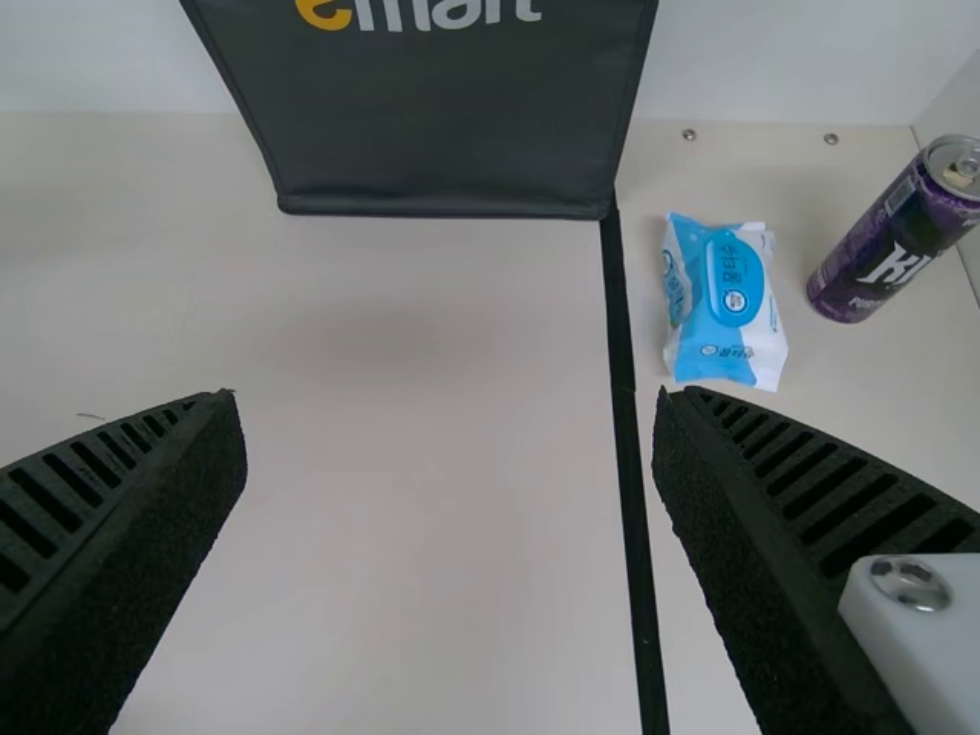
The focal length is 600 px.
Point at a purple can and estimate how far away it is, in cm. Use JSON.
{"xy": [901, 230], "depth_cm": 40.1}
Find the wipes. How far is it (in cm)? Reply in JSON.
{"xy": [728, 307], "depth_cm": 43.8}
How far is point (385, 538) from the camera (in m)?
0.417
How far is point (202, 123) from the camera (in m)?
0.579
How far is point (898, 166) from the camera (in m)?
0.571
